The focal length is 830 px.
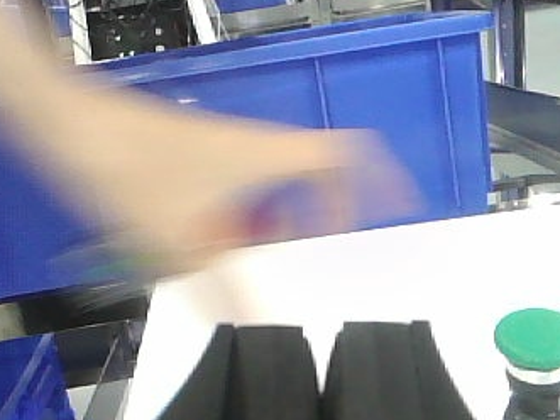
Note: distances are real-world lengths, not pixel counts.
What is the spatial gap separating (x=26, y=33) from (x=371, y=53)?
36.7 cm

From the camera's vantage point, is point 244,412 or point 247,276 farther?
point 247,276

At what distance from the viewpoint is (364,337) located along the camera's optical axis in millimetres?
108

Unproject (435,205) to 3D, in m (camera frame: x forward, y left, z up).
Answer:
(0.690, -0.129, 0.003)

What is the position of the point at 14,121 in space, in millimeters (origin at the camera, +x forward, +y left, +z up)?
(333, 104, 35)

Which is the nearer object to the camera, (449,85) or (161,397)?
(161,397)

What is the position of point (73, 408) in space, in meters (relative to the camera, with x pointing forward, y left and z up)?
(1.234, 0.294, -0.283)

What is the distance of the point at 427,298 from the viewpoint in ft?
1.67

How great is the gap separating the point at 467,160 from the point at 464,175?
0.042 ft

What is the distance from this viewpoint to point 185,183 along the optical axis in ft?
1.08

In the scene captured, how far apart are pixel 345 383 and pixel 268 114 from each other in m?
0.57

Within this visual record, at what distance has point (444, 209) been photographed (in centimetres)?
69.1

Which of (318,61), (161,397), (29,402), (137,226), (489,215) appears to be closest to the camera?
(137,226)

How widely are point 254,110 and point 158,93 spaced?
7.6cm

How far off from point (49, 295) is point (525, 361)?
47.1 cm

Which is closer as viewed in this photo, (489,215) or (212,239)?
(212,239)

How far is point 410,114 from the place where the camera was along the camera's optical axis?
668 mm

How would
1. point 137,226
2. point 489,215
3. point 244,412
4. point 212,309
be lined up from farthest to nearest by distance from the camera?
point 489,215
point 212,309
point 137,226
point 244,412

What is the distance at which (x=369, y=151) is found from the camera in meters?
0.68

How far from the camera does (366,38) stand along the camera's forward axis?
0.65 metres

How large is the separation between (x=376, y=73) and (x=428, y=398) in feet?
1.90

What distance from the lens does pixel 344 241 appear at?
1.938 feet

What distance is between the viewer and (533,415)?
1.158ft
